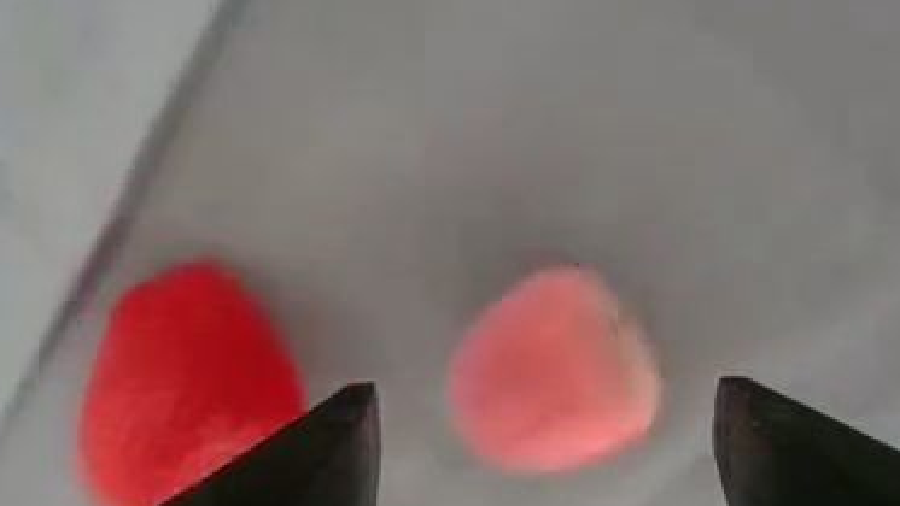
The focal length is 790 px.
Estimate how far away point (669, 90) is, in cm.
11.6
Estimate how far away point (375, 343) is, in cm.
14.4
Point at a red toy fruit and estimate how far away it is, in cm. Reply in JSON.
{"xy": [191, 381], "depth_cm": 12.9}
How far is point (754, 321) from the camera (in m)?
0.132
